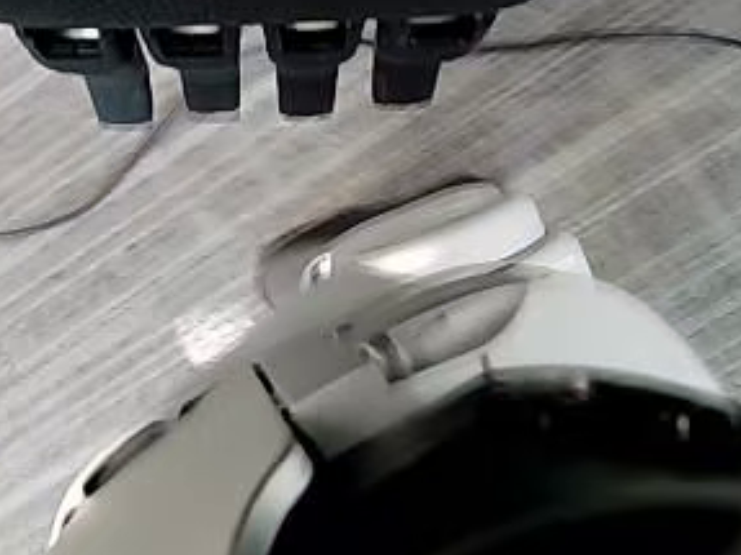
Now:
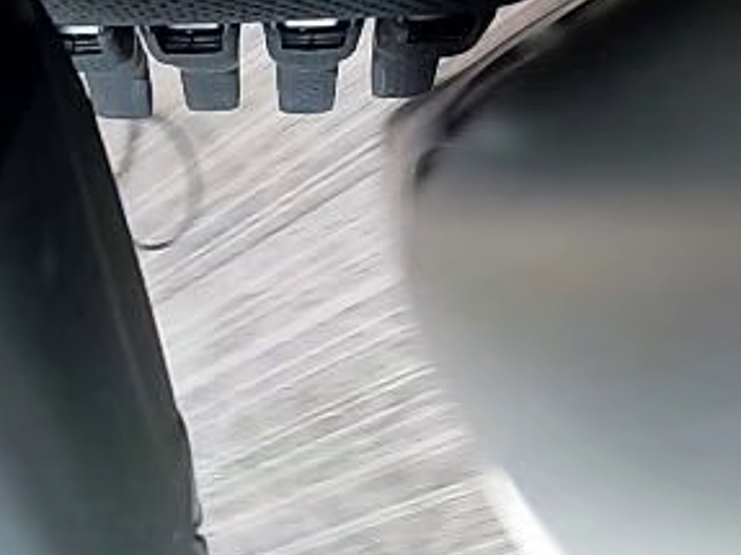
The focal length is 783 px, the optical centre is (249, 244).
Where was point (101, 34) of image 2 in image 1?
on the gripper
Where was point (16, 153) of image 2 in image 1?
on the gripper
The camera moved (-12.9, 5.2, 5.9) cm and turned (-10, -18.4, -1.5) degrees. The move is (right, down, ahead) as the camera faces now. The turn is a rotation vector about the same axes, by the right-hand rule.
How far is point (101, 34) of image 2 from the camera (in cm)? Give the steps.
Same point in image 1: it moves with the camera, so can't triangulate
Estimated depth ≈ 10.4 cm
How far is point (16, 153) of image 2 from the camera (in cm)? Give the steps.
Same point in image 1: it moves with the camera, so can't triangulate
Estimated depth ≈ 4.9 cm
